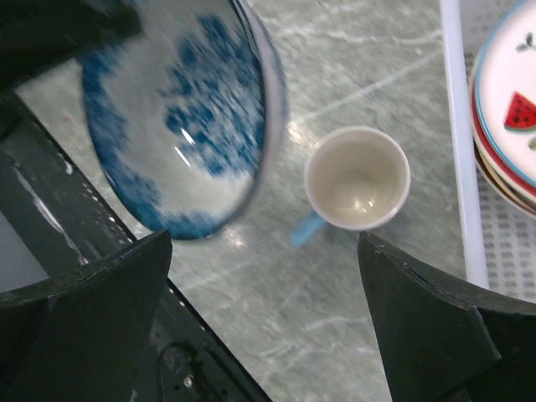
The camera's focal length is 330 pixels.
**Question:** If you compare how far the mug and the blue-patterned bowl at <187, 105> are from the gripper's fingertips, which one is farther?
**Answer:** the mug

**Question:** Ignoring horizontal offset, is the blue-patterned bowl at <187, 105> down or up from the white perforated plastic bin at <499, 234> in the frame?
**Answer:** up

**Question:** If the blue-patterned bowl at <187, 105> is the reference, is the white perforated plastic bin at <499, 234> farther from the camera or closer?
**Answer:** farther

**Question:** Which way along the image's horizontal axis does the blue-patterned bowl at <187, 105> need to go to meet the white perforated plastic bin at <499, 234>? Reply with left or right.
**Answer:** right

